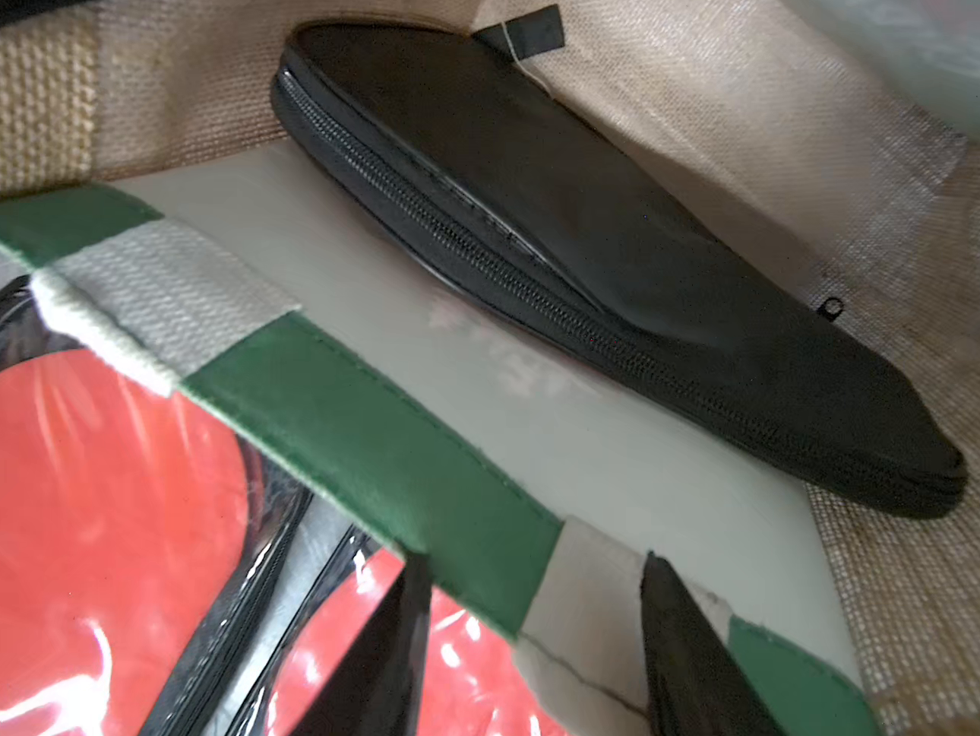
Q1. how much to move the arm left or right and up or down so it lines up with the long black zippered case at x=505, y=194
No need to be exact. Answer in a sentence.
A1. The planar move that aligns the end effector with the long black zippered case at x=505, y=194 is 12 millimetres to the left and 45 millimetres up.

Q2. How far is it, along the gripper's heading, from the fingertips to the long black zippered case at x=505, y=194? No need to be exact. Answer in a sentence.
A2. The long black zippered case at x=505, y=194 lies ahead of the gripper tips, along the gripper axis, by 88 millimetres.

